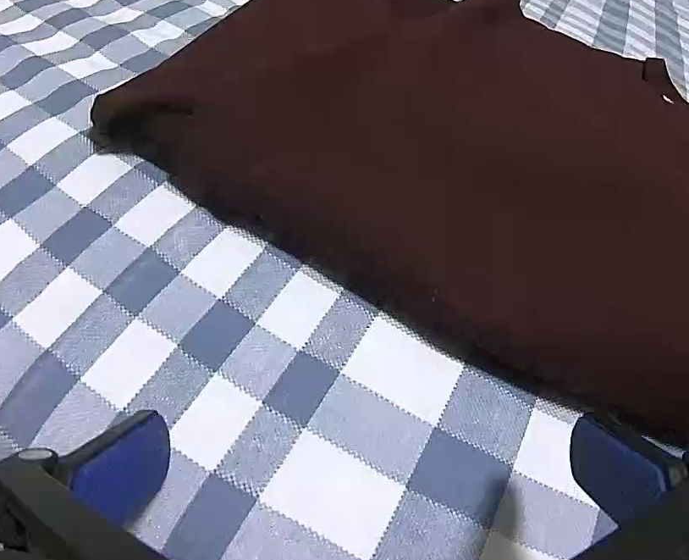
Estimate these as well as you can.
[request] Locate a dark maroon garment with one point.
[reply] (x=533, y=185)
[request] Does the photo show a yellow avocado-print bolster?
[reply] no
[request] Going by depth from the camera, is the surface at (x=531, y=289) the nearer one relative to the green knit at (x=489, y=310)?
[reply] green knit not found
